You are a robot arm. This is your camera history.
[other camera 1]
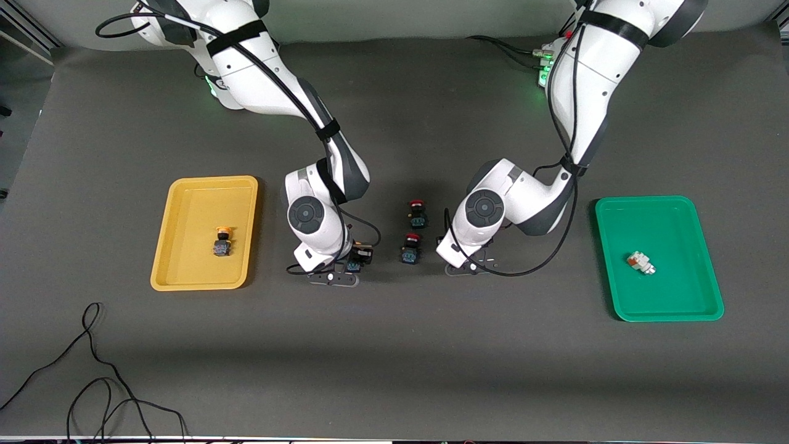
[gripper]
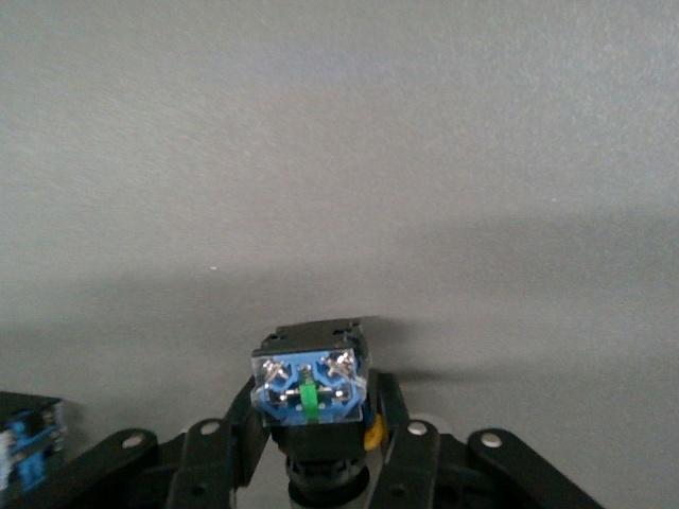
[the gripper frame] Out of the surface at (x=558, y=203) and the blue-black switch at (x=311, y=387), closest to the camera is the blue-black switch at (x=311, y=387).
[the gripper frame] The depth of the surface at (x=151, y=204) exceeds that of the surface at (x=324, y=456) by 1.5 inches.
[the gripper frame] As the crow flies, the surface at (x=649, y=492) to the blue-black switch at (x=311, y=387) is 5.8 inches.
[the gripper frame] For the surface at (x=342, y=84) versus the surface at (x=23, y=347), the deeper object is the surface at (x=23, y=347).
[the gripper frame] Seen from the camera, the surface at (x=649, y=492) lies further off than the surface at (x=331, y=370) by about 1.4 inches.
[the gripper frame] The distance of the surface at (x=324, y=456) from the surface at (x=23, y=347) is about 6.0 inches.
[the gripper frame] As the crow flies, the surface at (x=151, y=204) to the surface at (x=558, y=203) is 6.3 inches.
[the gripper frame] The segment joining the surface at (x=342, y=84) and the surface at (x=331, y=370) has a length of 4.0 inches.
